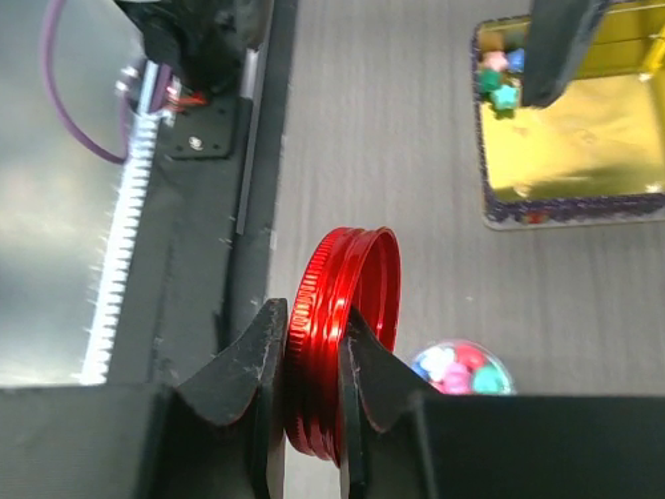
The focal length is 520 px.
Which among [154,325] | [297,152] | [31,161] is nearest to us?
[154,325]

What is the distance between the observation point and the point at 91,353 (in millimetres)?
480

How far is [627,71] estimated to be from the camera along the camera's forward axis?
459 millimetres

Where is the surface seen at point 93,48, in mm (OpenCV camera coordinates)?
(-283, -238, 611)

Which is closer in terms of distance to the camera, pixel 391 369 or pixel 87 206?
pixel 391 369

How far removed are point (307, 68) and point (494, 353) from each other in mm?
332

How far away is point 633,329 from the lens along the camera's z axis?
393 millimetres

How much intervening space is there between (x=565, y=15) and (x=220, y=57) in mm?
421

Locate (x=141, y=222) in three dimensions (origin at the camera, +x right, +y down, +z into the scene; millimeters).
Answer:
(-189, -26, 512)

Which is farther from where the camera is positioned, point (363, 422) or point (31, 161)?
point (31, 161)

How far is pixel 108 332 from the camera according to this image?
483 millimetres

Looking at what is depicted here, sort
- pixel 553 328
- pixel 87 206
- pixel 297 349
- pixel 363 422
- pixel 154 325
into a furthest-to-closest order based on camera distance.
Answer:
1. pixel 87 206
2. pixel 154 325
3. pixel 553 328
4. pixel 297 349
5. pixel 363 422

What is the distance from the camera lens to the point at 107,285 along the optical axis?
19.69 inches

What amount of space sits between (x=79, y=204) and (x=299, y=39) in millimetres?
290

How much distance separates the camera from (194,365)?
456 mm

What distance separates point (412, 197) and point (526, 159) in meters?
0.10

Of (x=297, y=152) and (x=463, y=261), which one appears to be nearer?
(x=463, y=261)

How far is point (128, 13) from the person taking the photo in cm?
42.7

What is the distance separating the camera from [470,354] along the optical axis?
339 millimetres

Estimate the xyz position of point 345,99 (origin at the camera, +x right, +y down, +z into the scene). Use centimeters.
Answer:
(1.2, -14.8, 51.3)

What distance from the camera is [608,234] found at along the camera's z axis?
0.42m

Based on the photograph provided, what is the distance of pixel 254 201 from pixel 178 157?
0.307 ft

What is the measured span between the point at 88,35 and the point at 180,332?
39.8 cm
